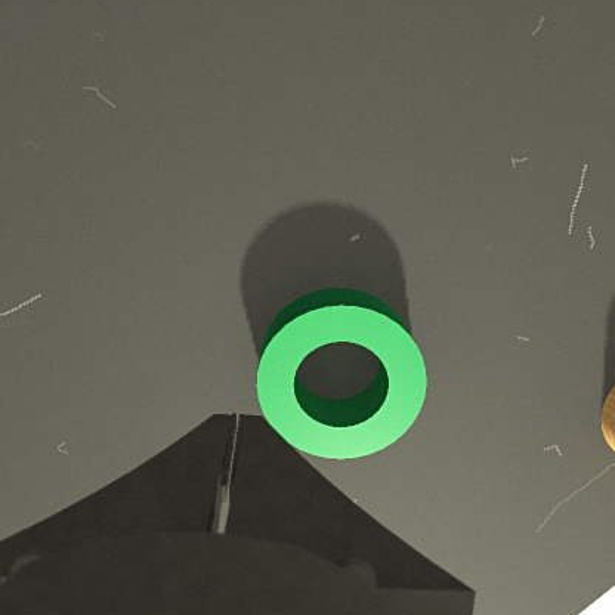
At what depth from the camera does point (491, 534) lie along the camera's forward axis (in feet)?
0.745

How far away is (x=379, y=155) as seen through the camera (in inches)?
6.88

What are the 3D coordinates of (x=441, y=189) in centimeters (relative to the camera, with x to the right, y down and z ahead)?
(4.5, -4.0, 17.9)

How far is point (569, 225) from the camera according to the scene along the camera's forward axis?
185 mm

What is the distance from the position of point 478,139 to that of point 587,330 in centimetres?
8.1

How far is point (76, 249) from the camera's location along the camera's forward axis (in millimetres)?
182

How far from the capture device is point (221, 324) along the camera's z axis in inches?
7.61

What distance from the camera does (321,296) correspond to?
0.600 ft

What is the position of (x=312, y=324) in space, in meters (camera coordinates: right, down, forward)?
(0.001, 0.005, 0.174)

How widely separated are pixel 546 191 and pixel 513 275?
3.0 cm

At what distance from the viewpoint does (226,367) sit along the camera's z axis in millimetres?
199

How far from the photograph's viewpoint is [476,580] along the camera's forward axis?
235 millimetres

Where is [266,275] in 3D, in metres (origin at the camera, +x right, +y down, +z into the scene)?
(-0.015, -0.011, 0.188)

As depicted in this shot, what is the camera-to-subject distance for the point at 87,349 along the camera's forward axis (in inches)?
7.69

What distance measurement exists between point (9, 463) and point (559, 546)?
22.5cm

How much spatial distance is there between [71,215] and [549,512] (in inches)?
8.51
